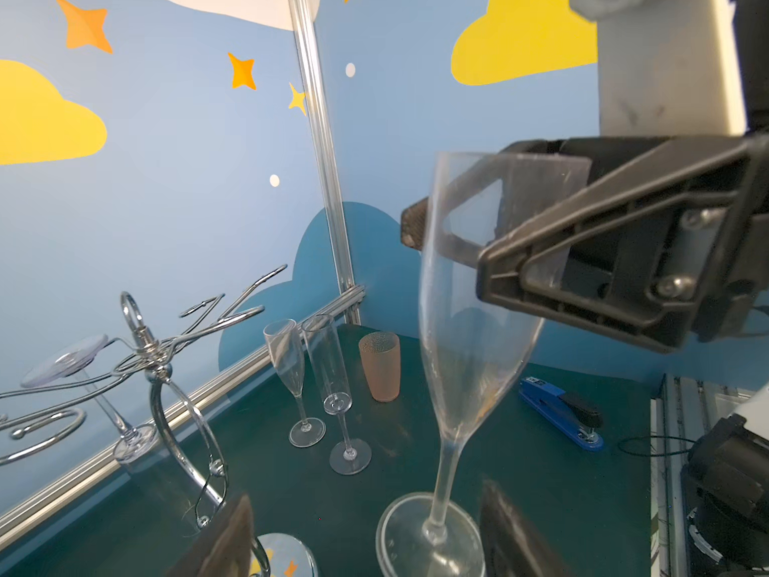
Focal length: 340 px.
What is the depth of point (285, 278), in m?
0.838
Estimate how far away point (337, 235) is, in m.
0.944
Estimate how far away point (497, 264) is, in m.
0.096
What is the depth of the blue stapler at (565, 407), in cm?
52.4
